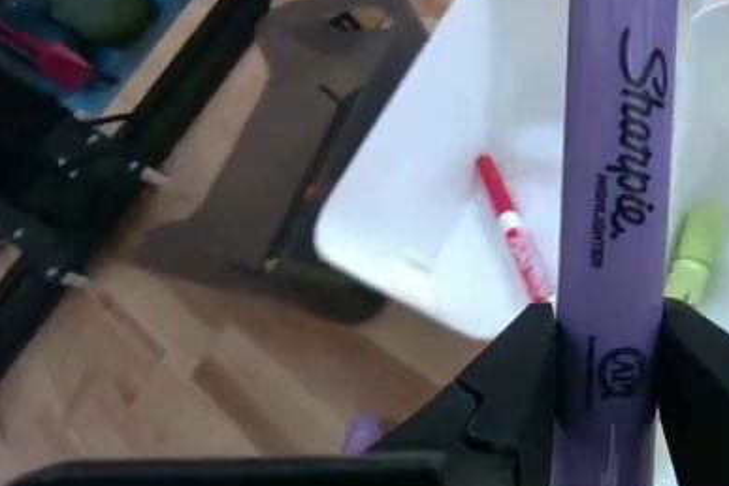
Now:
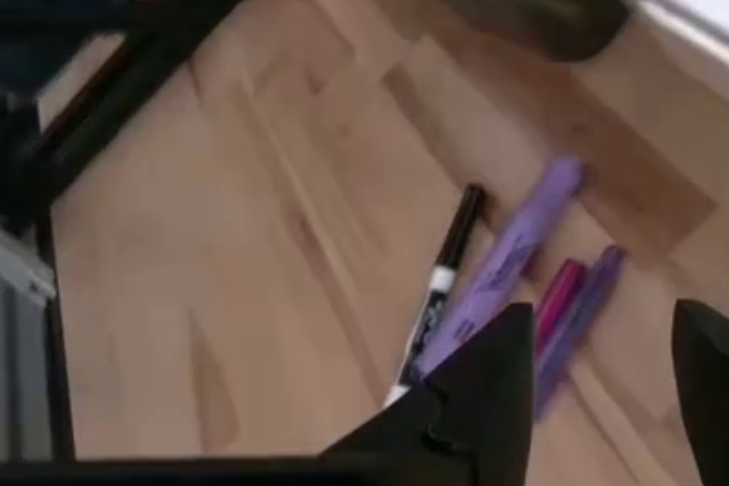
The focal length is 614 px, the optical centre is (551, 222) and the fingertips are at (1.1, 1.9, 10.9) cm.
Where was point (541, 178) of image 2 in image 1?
[347, 438]
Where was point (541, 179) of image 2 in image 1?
[347, 440]
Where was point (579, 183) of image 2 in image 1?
[380, 436]
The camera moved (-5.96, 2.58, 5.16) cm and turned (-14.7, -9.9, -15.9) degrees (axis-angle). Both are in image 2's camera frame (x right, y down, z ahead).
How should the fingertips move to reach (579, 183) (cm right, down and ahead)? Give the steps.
Same point in image 1: (380, 436)
Lens distortion: small
Corrected for the turn = (380, 436) rotated by (14.7, 9.9, 15.9) degrees = (468, 232)
Parallax in x = 468 - 579 = -111 px
Pixels from centre = 468 - 551 = -83 px
Depth = (focal length · move right - pixels from centre · move ahead) / parallax = (614 · (-5.96) - (-83) · 5.16) / (-111) = (-3659.44 - (-428.28)) / (-111) = -3231.16 / (-111) = 29.1 cm
Right of the camera = (x - centre x) · depth / focal length = (579 - 551) · 29.1 / 614 = 1.3 cm
Down from the camera = (y - centre y) · depth / focal length = (183 - 222) · 29.1 / 614 = -1.8 cm
Offset = (right, down, depth) - fingertips = (1.3, -1.8, 29.1) - (1.1, 1.9, 10.9) = (0.2, -3.7, 18.2) cm
Is that point where the fingertips would close? no
